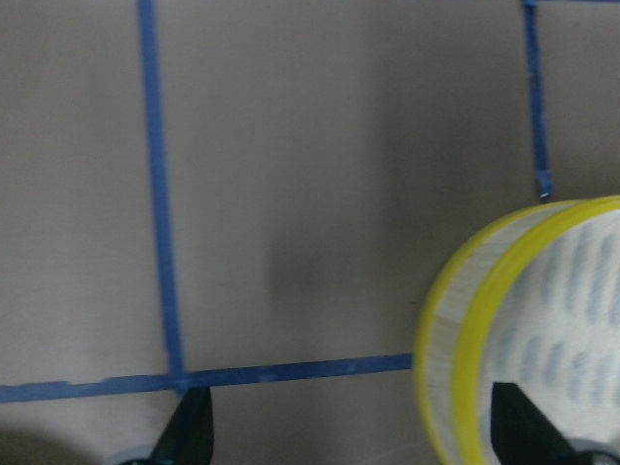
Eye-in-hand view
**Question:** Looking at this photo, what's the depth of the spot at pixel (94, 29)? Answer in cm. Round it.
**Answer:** Roughly 27 centimeters.

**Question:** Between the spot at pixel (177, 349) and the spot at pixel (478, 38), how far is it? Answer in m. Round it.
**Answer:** 0.27 meters

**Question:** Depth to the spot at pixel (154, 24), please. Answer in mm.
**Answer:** Looks like 276 millimeters.

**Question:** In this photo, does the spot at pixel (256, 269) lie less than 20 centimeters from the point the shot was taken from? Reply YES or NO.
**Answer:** NO

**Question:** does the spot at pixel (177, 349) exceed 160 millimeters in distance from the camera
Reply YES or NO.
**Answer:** YES

